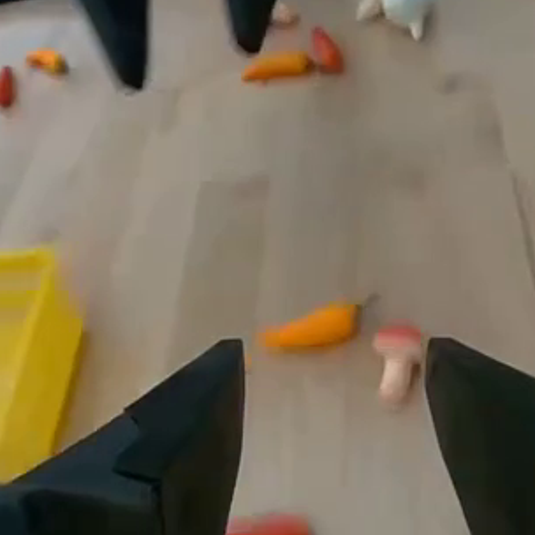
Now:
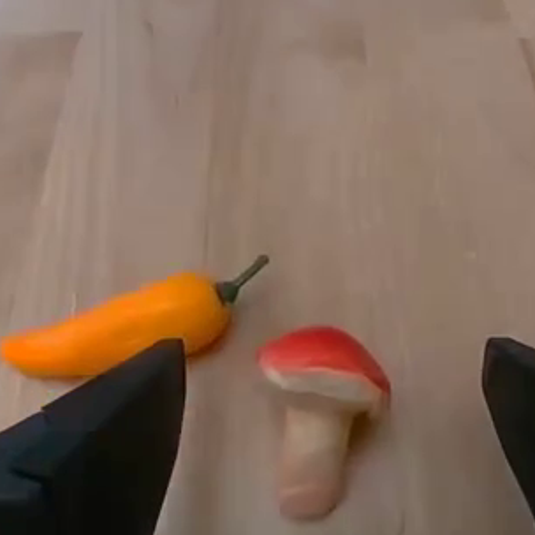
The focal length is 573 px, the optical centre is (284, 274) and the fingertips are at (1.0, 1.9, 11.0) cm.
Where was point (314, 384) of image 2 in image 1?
[396, 348]
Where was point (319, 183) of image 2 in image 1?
[400, 254]
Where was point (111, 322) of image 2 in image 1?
[308, 324]
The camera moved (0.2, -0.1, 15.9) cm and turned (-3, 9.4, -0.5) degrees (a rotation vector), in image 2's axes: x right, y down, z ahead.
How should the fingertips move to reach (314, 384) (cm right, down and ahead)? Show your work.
Same point in image 1: (396, 348)
Lens distortion: small
Corrected for the turn = (396, 348) rotated by (3, -9.4, 0.5) degrees = (300, 317)
Disparity in y = 317 - 384 = -67 px
Pixels from centre = 317 - 274 = 43 px
Depth = (focal length · move down - pixels from centre · move ahead) / disparity = (573 · (-0.1) - 43 · 15.9) / (-67) = (-57.3 - 683.7) / (-67) = -741 / (-67) = 11.1 cm
Right of the camera = (x - centre x) · depth / focal length = (314 - 284) · 11.1 / 573 = 0.6 cm
Down from the camera = (y - centre y) · depth / focal length = (384 - 274) · 11.1 / 573 = 2.1 cm
Offset = (right, down, depth) - fingertips = (0.6, 2.1, 11.1) - (1.0, 1.9, 11.0) = (-0.4, 0.2, 0.1) cm
Would the fingertips close on that exact spot? yes
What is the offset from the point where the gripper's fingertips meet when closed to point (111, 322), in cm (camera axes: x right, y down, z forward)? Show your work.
Same point in image 1: (308, 324)
Lens distortion: small
Corrected for the turn = (308, 324) rotated by (3, -9.4, 0.5) degrees = (213, 294)
Disparity in x = 213 - 111 = 102 px
Pixels from centre = 213 - 284 = -71 px
Depth = (focal length · move right - pixels from centre · move ahead) / disparity = (573 · 0.2 - (-71) · 15.9) / 102 = (114.6 - (-1128.9)) / 102 = 1243.5 / 102 = 12.2 cm
Right of the camera = (x - centre x) · depth / focal length = (111 - 284) · 12.2 / 573 = -3.7 cm
Down from the camera = (y - centre y) · depth / focal length = (322 - 274) · 12.2 / 573 = 1.0 cm
Offset = (right, down, depth) - fingertips = (-3.7, 1.0, 12.2) - (1.0, 1.9, 11.0) = (-4.7, -0.9, 1.2) cm
Would the fingertips close on that exact spot? maybe
